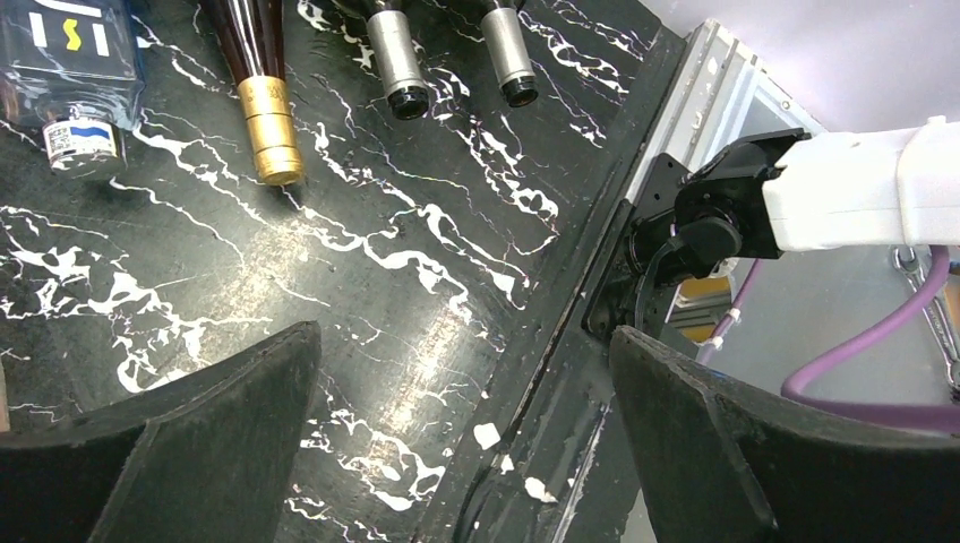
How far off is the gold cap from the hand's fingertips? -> 21.0 cm
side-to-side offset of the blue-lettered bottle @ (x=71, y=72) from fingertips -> left: 19.9 cm
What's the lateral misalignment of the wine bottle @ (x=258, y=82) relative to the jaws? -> left: 12.9 cm
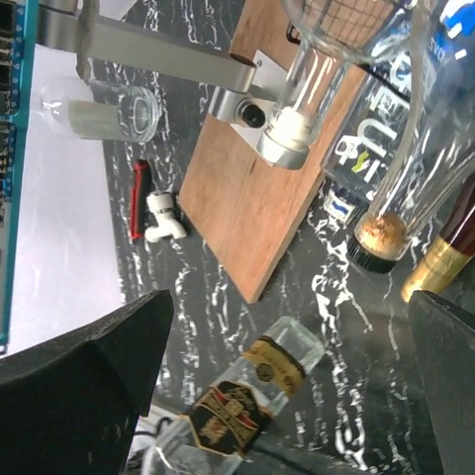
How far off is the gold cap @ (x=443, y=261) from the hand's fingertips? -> 20.7 cm
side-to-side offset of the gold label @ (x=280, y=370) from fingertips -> left: 1.1 cm
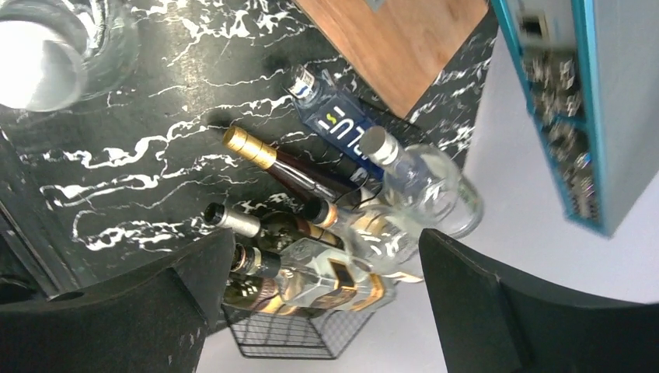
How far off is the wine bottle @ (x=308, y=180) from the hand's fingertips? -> 31.8 cm
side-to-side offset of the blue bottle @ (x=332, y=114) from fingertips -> right: 0.8 cm
